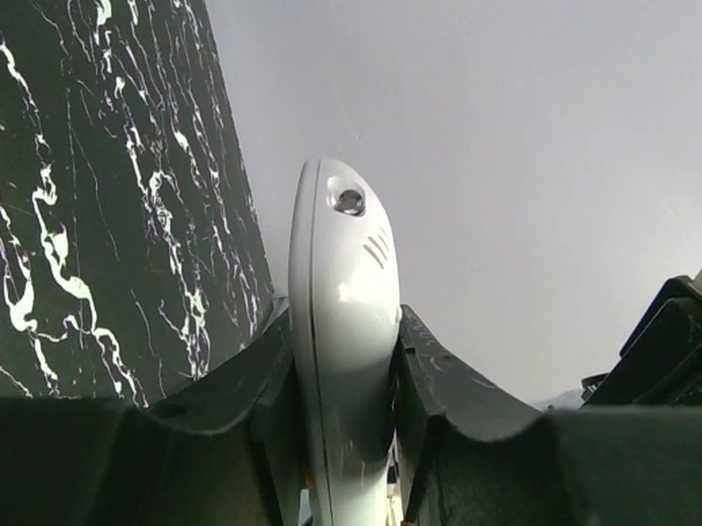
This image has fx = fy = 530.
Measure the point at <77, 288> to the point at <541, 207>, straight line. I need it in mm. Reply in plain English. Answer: About 615mm apart.
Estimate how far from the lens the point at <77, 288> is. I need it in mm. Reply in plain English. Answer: Maybe 310mm.
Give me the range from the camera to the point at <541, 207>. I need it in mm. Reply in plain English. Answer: 740mm.
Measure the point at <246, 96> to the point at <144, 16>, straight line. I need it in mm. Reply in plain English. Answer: About 251mm apart.
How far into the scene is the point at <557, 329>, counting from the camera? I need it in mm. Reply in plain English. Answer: Close to 806mm.
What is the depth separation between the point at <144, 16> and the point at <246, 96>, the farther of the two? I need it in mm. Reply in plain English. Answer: I'd say 247mm.
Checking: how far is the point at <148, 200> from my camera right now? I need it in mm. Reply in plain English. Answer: About 408mm.
